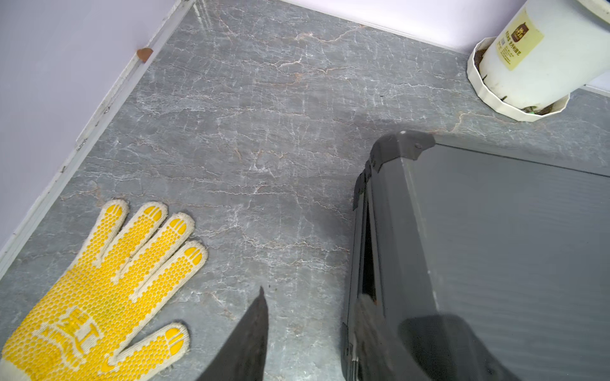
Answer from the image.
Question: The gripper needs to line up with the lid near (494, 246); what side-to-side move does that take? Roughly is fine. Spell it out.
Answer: Right thirteen centimetres.

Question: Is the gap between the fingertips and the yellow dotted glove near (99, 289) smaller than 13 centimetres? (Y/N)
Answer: N.

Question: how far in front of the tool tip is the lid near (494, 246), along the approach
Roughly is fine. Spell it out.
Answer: Five centimetres.

